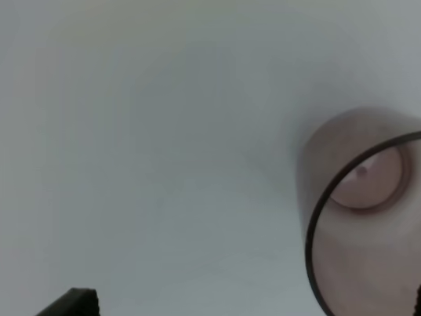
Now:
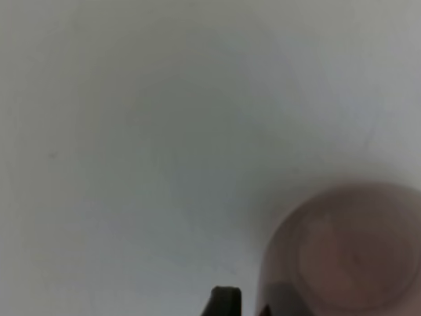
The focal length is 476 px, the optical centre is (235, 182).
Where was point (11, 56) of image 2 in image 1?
[123, 19]
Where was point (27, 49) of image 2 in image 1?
[133, 15]
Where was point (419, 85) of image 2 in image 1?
[379, 26]
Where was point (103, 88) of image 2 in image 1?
[177, 38]
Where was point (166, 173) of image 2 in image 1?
[217, 93]
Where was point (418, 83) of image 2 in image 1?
[378, 24]
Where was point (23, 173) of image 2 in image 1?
[129, 95]
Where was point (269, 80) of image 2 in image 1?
[281, 27]
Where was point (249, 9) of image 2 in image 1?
out of view
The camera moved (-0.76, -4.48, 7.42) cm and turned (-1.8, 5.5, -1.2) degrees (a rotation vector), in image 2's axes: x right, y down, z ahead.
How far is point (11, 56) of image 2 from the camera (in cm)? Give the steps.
Match in image 1: (123, 19)
Lens distortion: small
With the camera's turn undone = (123, 19) rotated by (1.8, -5.5, 1.2) degrees = (76, -6)
Disparity in x = 76 - 11 = 65 px
Pixels from centre = 76 - 235 = -159 px
Depth = (focal length · move right - pixels from centre · move ahead) / disparity = (476 · (-0.76) - (-159) · 7.42) / 65 = (-361.76 - (-1179.78)) / 65 = 818.02 / 65 = 12.6 cm
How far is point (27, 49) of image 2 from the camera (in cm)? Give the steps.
Match in image 1: (133, 15)
Lens distortion: small
With the camera's turn undone = (133, 15) rotated by (1.8, -5.5, 1.2) degrees = (86, -9)
Disparity in x = 86 - 27 = 59 px
Pixels from centre = 86 - 235 = -149 px
Depth = (focal length · move right - pixels from centre · move ahead) / disparity = (476 · (-0.76) - (-149) · 7.42) / 59 = (-361.76 - (-1105.58)) / 59 = 743.82 / 59 = 12.6 cm
